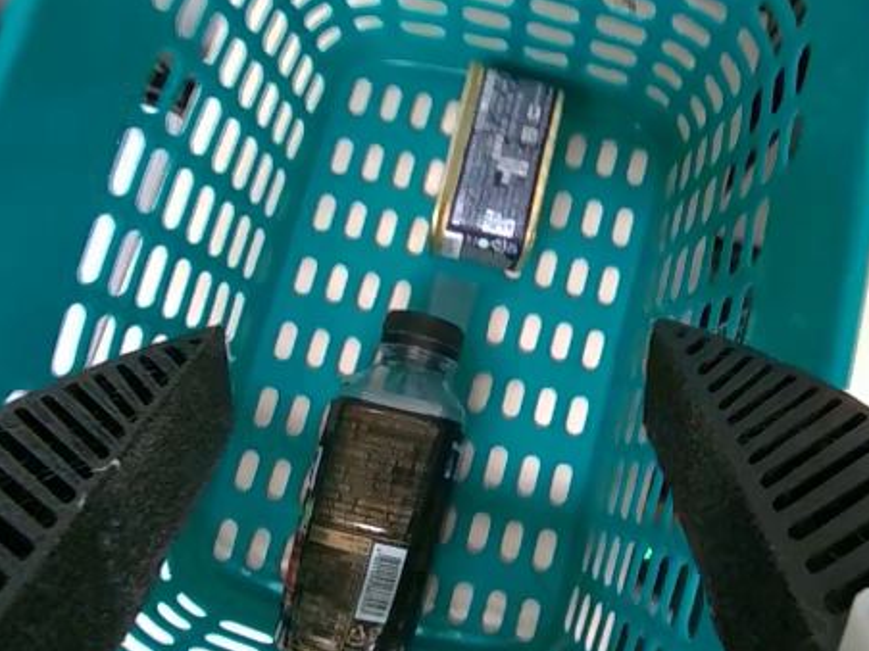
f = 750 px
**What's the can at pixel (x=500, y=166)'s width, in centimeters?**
approximately 5.0cm

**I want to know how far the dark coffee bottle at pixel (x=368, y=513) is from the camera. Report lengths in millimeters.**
approximately 331mm

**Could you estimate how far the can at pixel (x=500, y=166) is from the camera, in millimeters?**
approximately 377mm

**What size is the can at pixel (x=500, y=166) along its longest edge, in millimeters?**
approximately 100mm

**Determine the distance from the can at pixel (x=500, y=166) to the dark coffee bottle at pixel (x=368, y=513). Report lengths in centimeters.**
approximately 18.1cm

